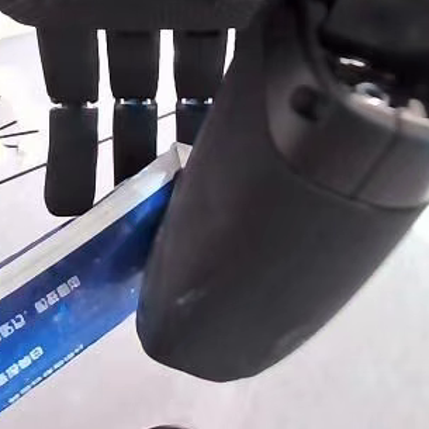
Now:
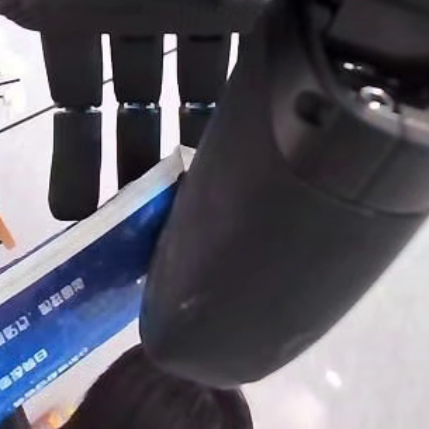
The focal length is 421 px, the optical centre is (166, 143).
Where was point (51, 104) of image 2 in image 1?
moved
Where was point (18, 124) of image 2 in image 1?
moved
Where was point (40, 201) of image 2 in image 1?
moved
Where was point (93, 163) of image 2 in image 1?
on the gripper
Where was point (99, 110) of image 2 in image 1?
on the gripper
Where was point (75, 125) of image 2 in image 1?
on the gripper
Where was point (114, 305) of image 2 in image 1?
on the gripper
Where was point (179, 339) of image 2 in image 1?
on the gripper
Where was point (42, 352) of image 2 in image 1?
on the gripper
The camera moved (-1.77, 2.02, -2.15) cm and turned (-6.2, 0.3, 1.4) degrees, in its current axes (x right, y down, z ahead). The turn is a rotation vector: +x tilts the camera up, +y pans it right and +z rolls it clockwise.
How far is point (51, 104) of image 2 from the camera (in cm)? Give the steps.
In image 1: it moved, so can't triangulate
Estimated depth ~ 5.2 cm
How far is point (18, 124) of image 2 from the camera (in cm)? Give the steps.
In image 1: it moved, so can't triangulate
Estimated depth ~ 5.0 cm
